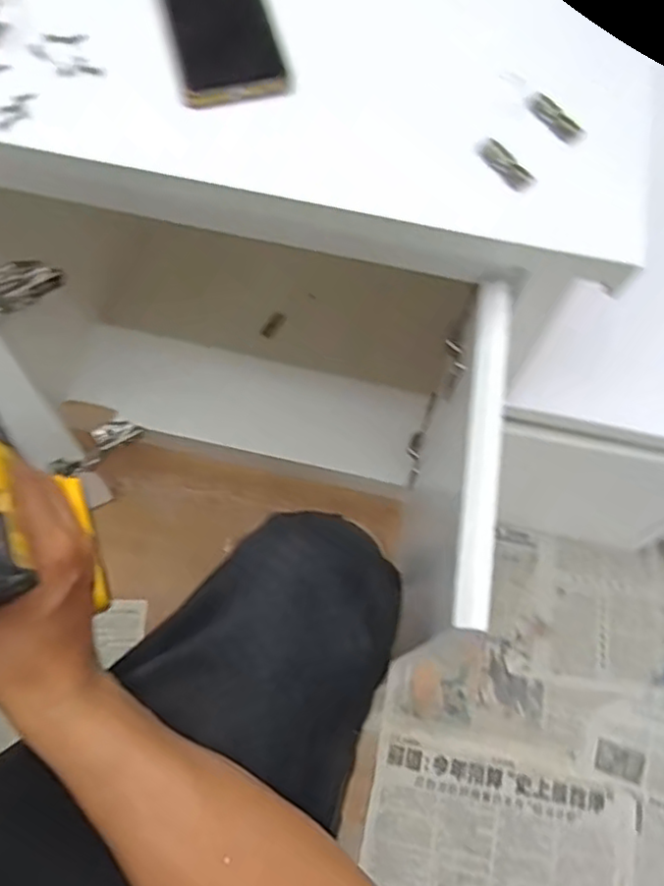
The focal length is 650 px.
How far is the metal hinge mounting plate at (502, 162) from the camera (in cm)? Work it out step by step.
Edge pixels: (481, 142), (528, 188)
Actual span ≈ 4.5 cm
Span in the image = sqrt((528 - 481)^2 + (188 - 142)^2) = 66 px
Depth = focal length * actual span / span in the image = 650 * 4.5 / 66 = 44.3 cm
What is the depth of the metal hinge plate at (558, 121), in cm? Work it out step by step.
Edge pixels: (530, 95), (578, 141)
Actual span ≈ 4.7 cm
Span in the image = sqrt((578 - 530)^2 + (141 - 95)^2) = 66 px
Depth = focal length * actual span / span in the image = 650 * 4.7 / 66 = 46.3 cm
